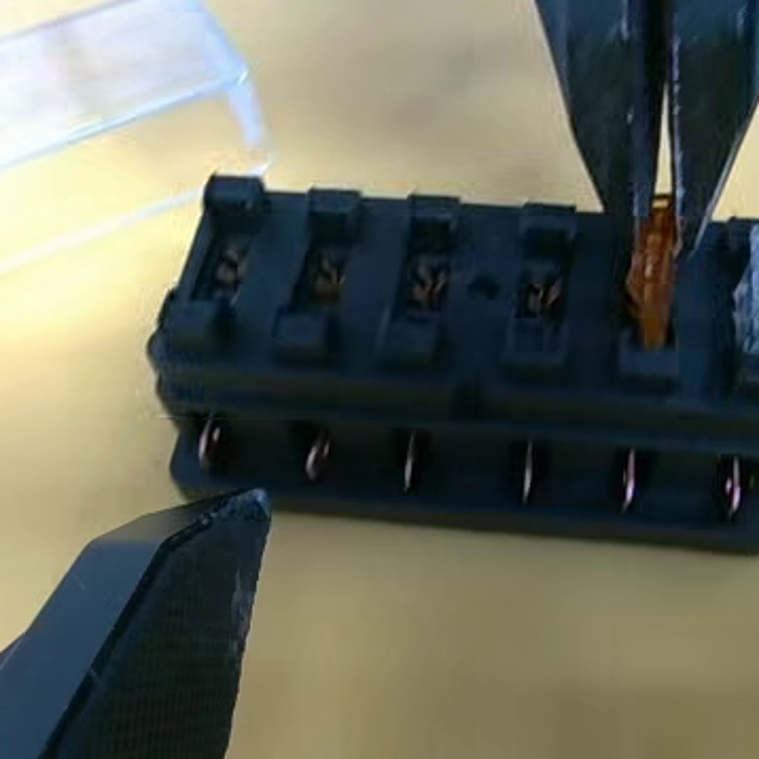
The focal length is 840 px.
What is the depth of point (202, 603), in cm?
8.0
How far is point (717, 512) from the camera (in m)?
0.126
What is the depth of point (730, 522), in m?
0.125
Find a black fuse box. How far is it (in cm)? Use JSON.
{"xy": [425, 359], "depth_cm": 11.5}
